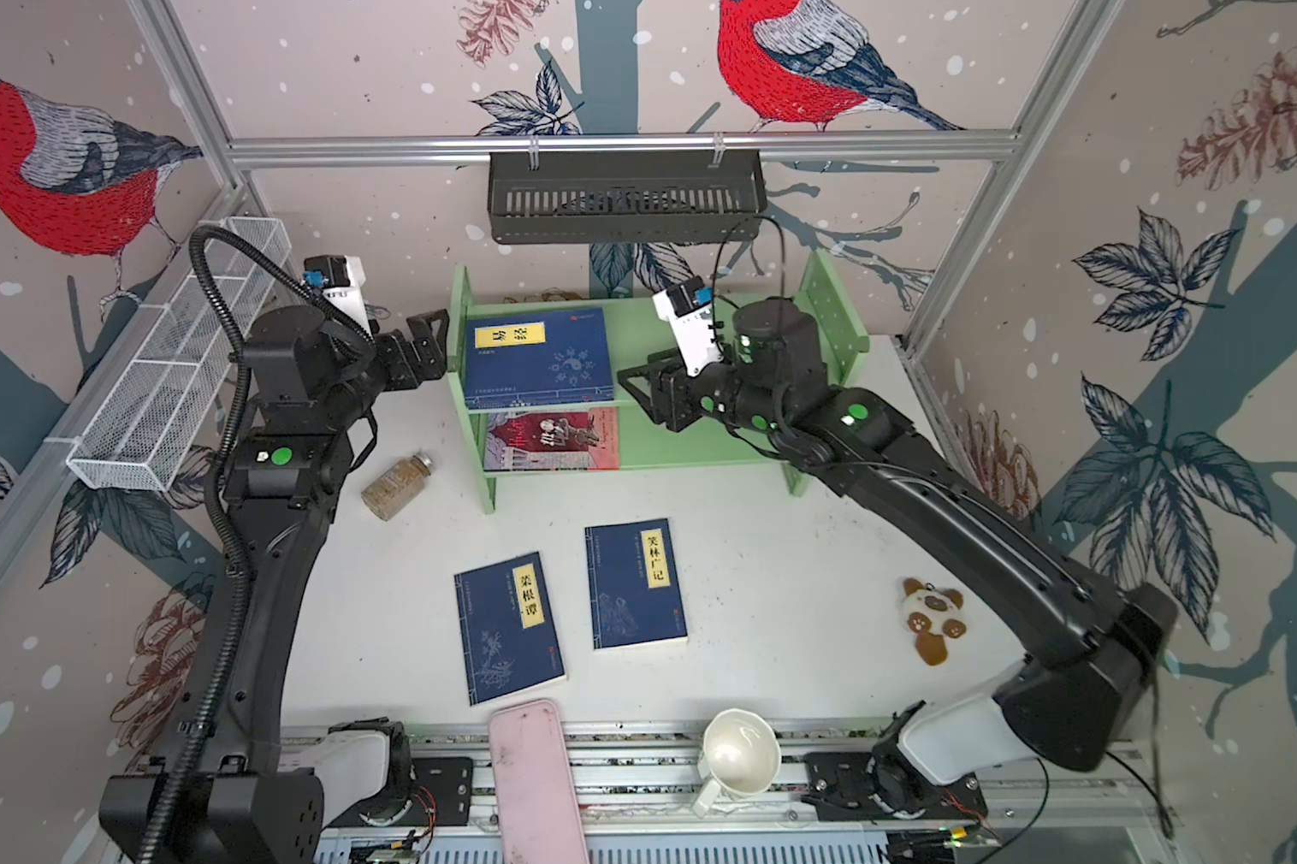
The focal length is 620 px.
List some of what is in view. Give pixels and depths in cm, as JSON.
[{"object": "red pink Hamlet book", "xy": [531, 440], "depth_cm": 92.5}, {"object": "white ceramic mug", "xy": [741, 753], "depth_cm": 75.8}, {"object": "glass spice jar", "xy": [385, 495], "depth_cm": 95.9}, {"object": "pink pencil case", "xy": [536, 780], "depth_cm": 73.1}]
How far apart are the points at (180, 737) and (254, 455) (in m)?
0.195
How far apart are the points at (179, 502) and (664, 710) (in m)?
0.715
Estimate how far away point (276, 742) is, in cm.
41.6
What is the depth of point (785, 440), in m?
0.529
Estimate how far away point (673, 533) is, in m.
0.963
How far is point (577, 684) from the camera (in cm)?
82.4
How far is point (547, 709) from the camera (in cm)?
78.2
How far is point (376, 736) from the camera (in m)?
0.634
